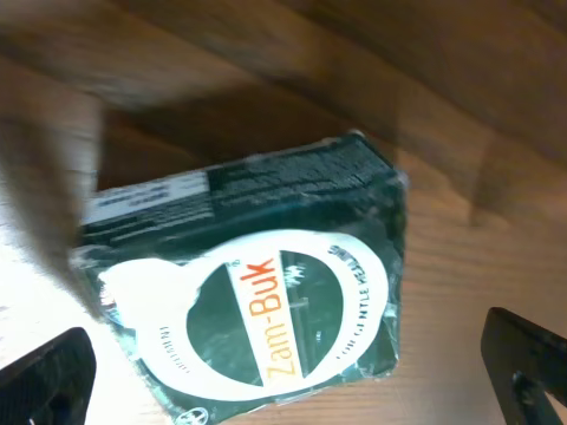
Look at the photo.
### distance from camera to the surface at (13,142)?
0.073m

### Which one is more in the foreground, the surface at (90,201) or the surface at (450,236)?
the surface at (90,201)

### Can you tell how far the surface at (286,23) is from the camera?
0.074m

